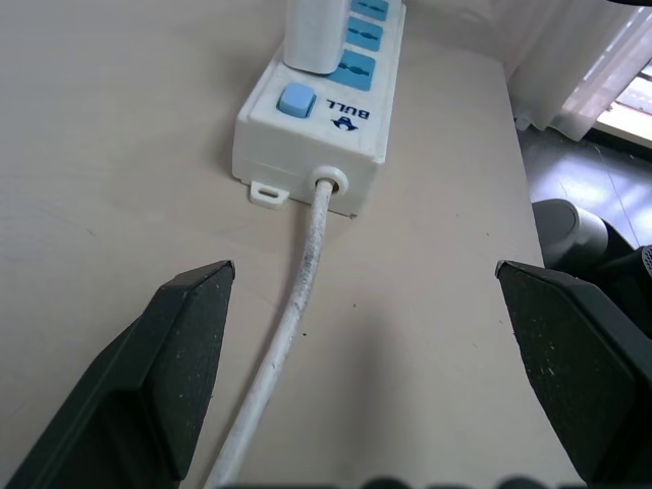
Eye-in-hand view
### What's the camera depth reading for the spot at (492, 207)?
20.6cm

### Which one is more distant from the lens: the spot at (385, 364) or the spot at (372, 73)?
The spot at (372, 73)

### depth of the spot at (366, 194)
16.2cm

### How distant is the spot at (280, 280) from the spot at (372, 73)?
10.7cm

### Camera-to-spot at (346, 361) range?
13.4cm

### Tell me how far into the scene the spot at (364, 399) sits, measured from the camera.
12.8cm

### What's the distance from my viewpoint to the spot at (280, 280)?
14.7cm

### Not the pixel distance, the real one: how far is the spot at (385, 364) from the spot at (492, 207)?
11.2cm

